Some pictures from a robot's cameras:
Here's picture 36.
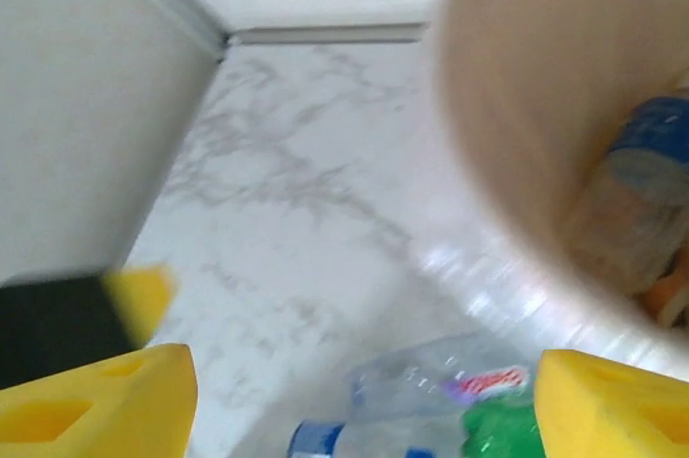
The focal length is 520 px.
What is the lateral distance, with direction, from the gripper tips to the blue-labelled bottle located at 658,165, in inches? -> right: 7.0 inches
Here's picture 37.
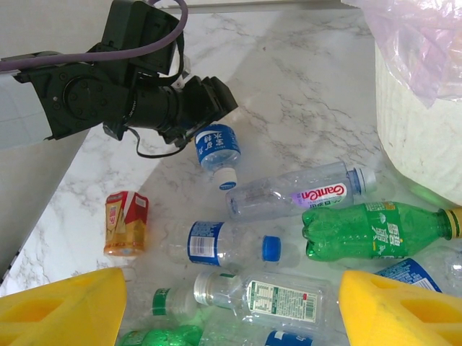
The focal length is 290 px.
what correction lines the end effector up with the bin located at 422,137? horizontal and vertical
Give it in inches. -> right: 5.9 inches, up: 0.2 inches
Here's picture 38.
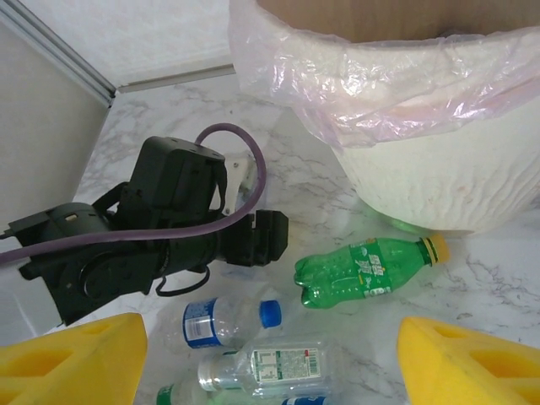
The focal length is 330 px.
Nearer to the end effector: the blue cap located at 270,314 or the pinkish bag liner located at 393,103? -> the pinkish bag liner
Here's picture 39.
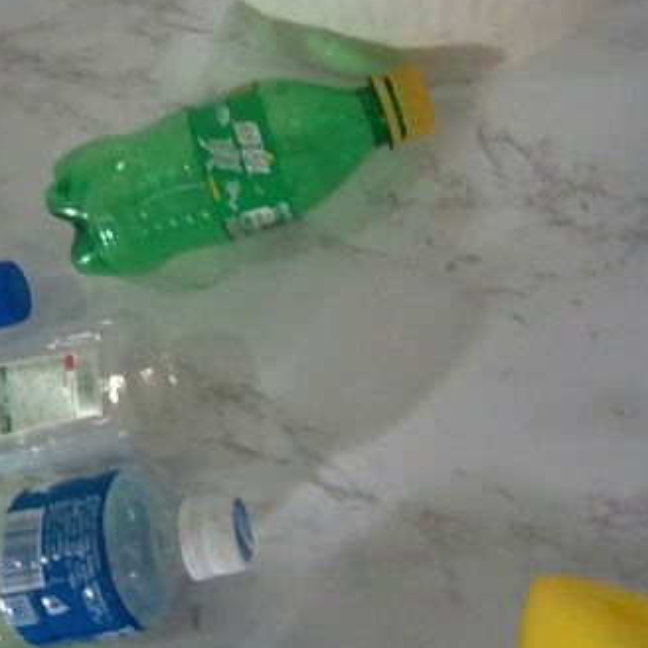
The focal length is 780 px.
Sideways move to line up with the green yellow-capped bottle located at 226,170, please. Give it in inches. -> left: 0.4 inches
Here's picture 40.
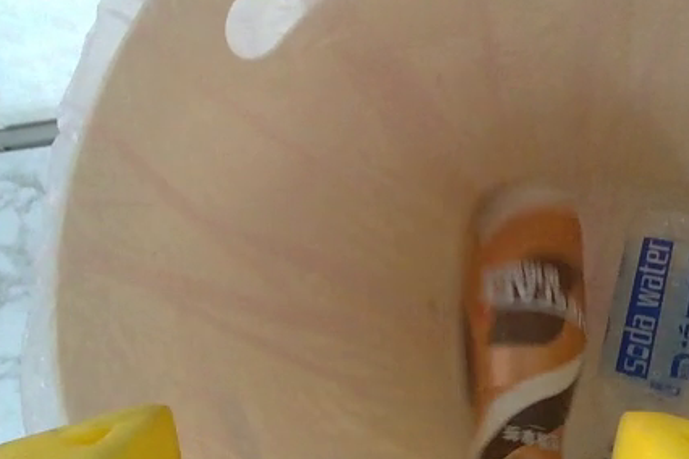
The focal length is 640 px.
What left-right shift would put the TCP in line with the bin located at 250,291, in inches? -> left: 2.4 inches
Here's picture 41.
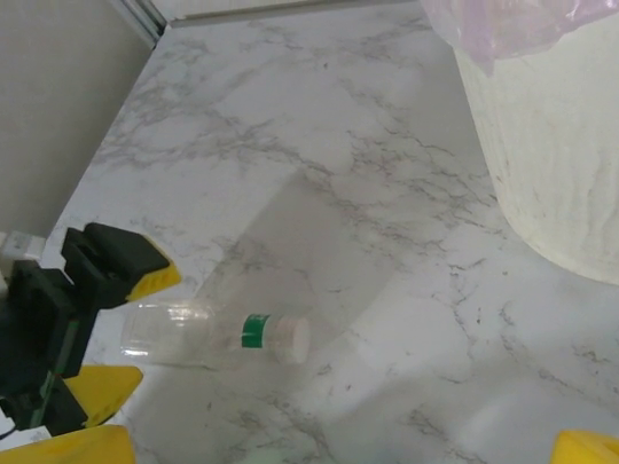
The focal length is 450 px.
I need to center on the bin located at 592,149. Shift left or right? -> right
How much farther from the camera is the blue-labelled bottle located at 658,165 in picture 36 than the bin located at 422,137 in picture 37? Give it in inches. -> 3.6 inches
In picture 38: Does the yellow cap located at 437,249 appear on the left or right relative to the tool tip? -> right
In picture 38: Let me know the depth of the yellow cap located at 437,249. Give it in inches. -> around 13.5 inches
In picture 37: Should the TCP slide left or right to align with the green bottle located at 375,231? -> right
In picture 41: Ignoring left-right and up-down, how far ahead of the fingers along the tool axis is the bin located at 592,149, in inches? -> around 5.1 inches
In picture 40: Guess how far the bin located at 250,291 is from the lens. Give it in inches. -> around 10.1 inches
